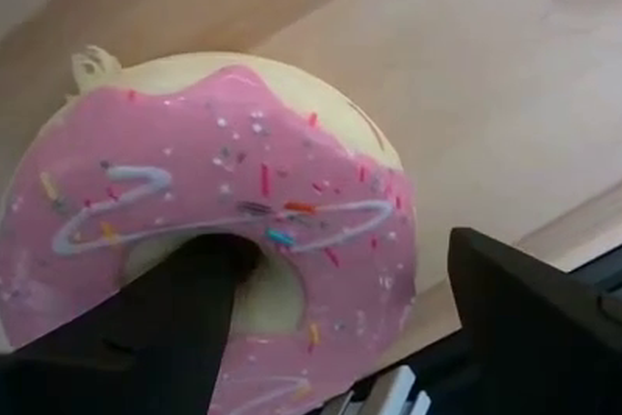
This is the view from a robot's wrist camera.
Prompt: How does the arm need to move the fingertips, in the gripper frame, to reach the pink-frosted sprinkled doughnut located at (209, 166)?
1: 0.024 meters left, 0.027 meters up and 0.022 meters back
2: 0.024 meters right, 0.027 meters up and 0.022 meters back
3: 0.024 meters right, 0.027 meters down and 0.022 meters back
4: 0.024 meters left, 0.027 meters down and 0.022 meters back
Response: 1

